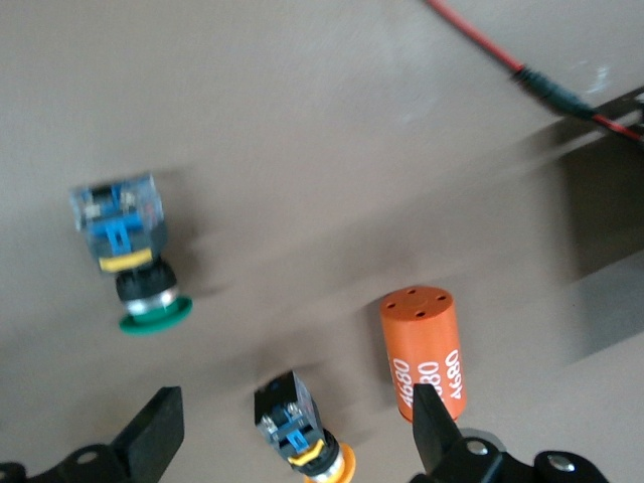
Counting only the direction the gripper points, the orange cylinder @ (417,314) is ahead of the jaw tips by 6.6 cm.
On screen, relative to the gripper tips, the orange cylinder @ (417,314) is higher.
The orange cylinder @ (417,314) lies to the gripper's right.
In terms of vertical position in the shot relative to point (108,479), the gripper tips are further up.
